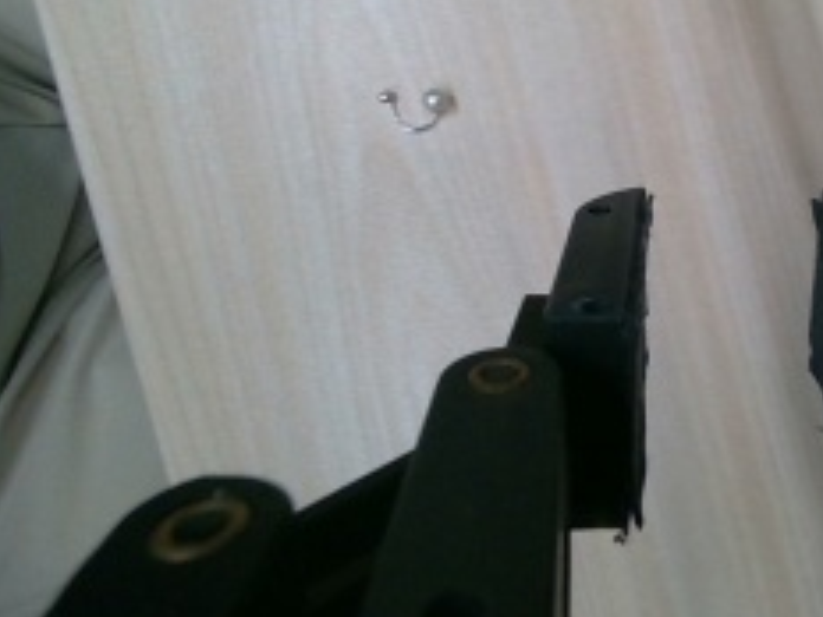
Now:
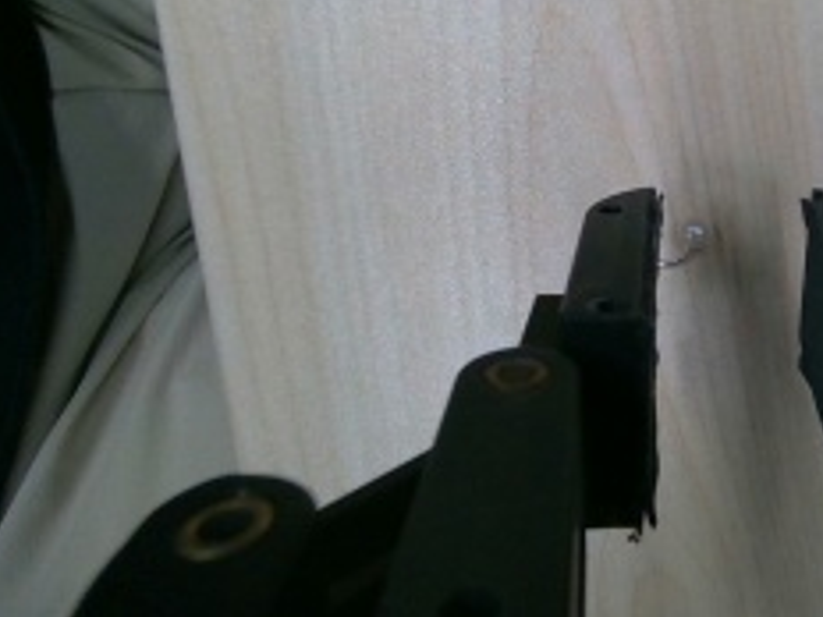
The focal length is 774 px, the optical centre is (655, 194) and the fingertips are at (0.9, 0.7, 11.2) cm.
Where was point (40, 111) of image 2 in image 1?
out of view
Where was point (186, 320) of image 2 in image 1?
[101, 318]
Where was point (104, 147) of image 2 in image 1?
[18, 174]
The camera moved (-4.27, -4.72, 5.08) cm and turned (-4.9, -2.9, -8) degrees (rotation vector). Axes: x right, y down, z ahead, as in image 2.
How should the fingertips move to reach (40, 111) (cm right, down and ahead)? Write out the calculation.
Match in image 1: out of view, so can't triangulate
Depth ≈ 21.5 cm
Right of the camera ≈ -17.3 cm
Down from the camera ≈ -2.3 cm
Offset = (right, down, depth) − fingertips = (-17.3, -2.3, 21.5) − (0.9, 0.7, 11.2) = (-18.2, -3.0, 10.3) cm
Would the fingertips close on that exact spot? no
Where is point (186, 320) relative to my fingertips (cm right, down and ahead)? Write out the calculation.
Match in image 1: (101, 318)
Lens distortion: small
Corrected for the turn = (101, 318) rotated by (4.9, 2.9, 8) degrees = (154, 176)
Shift in y = 176 − 320 = -144 px
Pixels from centre = 176 − 194 = -18 px
Depth = (focal length × move down − pixels from centre × move ahead) / shift = (774 × (-4.72) − (-18) × 5.08) / (-144) = (-3653.28 − (-91.44)) / (-144) = -3561.84 / (-144) = 24.7 cm
Right of the camera ≈ -15.1 cm
Down from the camera ≈ 4.1 cm
Offset = (right, down, depth) − fingertips = (-15.1, 4.1, 24.7) − (0.9, 0.7, 11.2) = (-16.0, 3.4, 13.5) cm
Would the fingertips close on that exact spot? no
